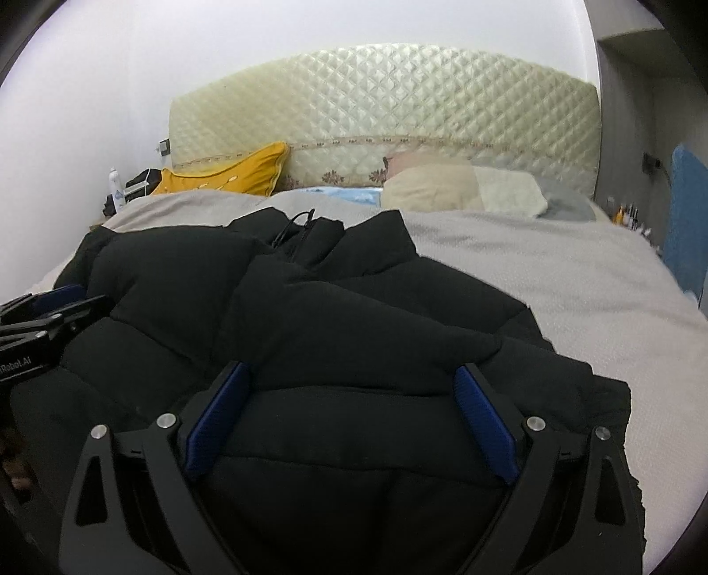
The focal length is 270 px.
Find the depth of point (265, 351).
Options: 12.7 cm | 1.2 cm | 5.8 cm | 2.7 cm
-> 12.7 cm
Which is at less depth: point (150, 162) or point (173, 203)?
Options: point (173, 203) | point (150, 162)
-> point (173, 203)
Point (484, 213) — depth?
Options: 47.5 cm | 30.1 cm | 75.1 cm
-> 47.5 cm
point (552, 270) or point (505, 89) nearer to camera
Options: point (505, 89) | point (552, 270)
-> point (552, 270)
